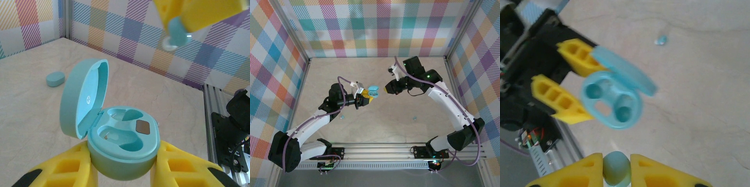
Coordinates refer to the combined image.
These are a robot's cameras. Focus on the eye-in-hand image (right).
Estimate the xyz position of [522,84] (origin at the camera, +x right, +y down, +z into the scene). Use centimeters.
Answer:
(-9.4, -0.8, 16.8)

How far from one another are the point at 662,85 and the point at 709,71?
0.093 metres

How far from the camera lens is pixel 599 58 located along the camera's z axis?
0.458 ft

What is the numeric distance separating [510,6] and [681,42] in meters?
0.352

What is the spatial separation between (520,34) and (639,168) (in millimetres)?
143

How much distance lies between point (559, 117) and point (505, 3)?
93 millimetres

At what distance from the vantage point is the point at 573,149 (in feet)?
1.521

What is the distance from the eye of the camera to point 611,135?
427 mm

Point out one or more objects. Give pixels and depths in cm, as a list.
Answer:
- case [612, 99]: 16.1 cm

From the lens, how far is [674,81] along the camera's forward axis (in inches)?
15.51

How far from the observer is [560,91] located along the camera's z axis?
165 millimetres

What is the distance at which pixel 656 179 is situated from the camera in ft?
0.233

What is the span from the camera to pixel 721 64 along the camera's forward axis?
362 mm

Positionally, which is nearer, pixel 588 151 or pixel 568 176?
pixel 568 176

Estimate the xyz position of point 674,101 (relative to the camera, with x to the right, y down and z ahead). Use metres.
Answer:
(0.098, 0.016, 0.383)

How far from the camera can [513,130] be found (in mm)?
462

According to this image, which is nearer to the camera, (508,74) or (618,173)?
(618,173)

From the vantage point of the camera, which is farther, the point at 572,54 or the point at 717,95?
the point at 717,95
